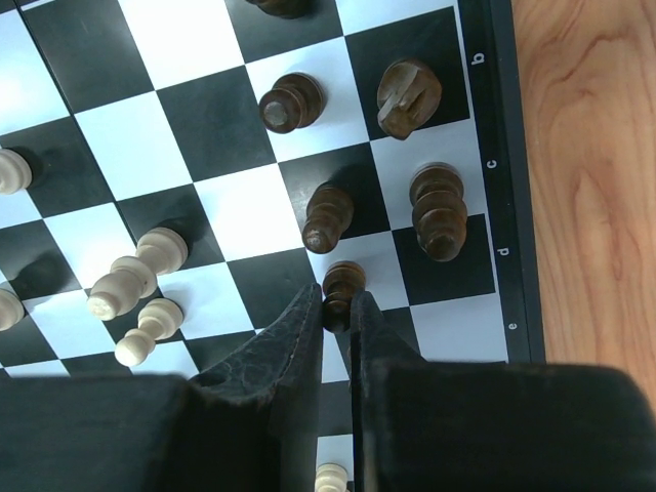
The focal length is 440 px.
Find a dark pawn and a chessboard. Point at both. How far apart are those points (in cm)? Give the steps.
Dark pawn: pixel (291, 103), depth: about 11.3 cm
Chessboard: pixel (114, 87), depth: about 14.1 cm
Offset in the image plane: about 6.3 cm
Depth offset = 14.1 - 11.3 = 2.8 cm
Total distance = sqrt(offset in the image plane^2 + depth offset^2) = sqrt(6.3^2 + 2.8^2) = 6.9 cm
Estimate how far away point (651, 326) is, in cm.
17.6
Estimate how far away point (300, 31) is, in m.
0.127
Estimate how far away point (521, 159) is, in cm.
13.7
